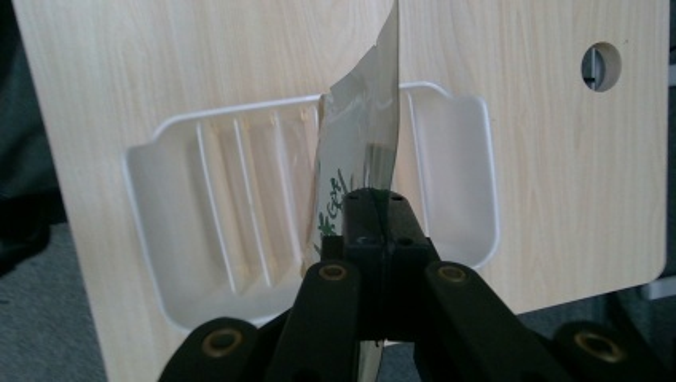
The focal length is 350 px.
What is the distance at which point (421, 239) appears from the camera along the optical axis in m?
0.082

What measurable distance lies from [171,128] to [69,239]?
0.832 meters

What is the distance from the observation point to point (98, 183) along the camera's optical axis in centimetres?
28.3

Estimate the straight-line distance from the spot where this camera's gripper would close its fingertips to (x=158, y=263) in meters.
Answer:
0.169

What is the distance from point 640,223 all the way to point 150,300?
516 millimetres

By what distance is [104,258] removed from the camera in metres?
0.291

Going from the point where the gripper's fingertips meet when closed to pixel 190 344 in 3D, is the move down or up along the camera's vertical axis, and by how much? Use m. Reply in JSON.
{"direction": "down", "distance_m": 0.018}

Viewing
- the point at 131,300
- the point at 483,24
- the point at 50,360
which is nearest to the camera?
the point at 131,300

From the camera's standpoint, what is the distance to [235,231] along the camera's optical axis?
30.5 cm

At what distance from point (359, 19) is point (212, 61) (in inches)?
5.17

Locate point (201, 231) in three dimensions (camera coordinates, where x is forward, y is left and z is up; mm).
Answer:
(298, 117, -35)

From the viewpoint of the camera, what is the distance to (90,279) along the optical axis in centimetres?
29.0

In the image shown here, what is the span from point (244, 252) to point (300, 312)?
261 mm

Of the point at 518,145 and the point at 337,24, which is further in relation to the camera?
the point at 518,145

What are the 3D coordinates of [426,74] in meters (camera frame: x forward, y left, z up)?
(0.321, -0.083, 0.109)

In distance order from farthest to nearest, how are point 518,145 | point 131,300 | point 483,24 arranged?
point 518,145 > point 483,24 > point 131,300

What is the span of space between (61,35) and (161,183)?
0.446ft

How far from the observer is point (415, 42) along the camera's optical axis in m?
0.315

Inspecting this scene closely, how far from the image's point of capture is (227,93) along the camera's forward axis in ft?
0.958

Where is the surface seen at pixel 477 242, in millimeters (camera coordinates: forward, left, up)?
(270, -109, -41)

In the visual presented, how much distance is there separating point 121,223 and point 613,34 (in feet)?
1.652

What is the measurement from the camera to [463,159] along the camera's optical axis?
0.276 meters

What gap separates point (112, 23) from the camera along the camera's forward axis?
0.885 feet

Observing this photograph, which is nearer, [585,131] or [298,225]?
[298,225]

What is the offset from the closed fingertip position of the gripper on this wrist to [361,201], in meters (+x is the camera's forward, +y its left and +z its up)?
(0.001, 0.001, 0.003)

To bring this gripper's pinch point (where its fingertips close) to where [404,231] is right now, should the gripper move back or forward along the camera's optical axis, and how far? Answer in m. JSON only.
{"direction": "back", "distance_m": 0.027}

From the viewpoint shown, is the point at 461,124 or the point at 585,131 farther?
the point at 585,131
